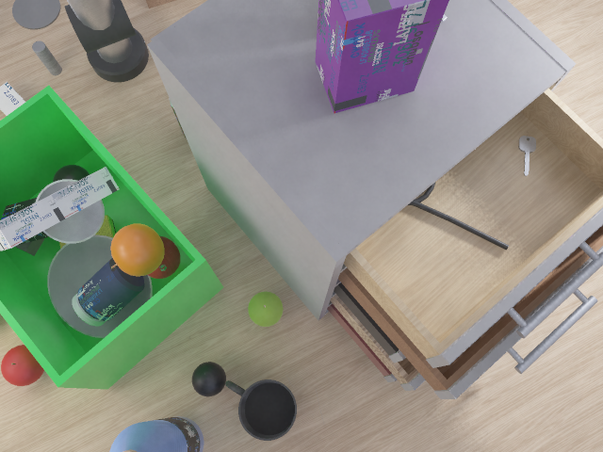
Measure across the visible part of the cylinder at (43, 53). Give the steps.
Real size ≈ 7.9 cm
Endpoints: (35, 42), (59, 73)
Apparent size = √((59 − 35)² + (73 − 42)²) = 39 px
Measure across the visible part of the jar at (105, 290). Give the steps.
Real size ≈ 6.9 cm
Endpoints: (92, 277), (122, 308)
Apparent size = √((122 − 92)² + (308 − 277)²) = 43 px
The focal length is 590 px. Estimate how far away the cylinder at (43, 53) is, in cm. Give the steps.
Depth = focal length × real size ÷ apparent size = 590 × 7.9 ÷ 39 = 119.5 cm
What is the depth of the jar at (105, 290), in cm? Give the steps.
Depth = focal length × real size ÷ apparent size = 590 × 6.9 ÷ 43 = 94.7 cm
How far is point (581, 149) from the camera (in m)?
0.69
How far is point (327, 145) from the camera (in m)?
0.62
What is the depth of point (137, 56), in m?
1.15
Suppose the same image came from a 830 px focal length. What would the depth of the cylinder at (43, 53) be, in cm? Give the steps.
Depth = focal length × real size ÷ apparent size = 830 × 7.9 ÷ 39 = 168.1 cm
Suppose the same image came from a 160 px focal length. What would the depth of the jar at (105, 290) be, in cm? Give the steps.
Depth = focal length × real size ÷ apparent size = 160 × 6.9 ÷ 43 = 25.7 cm
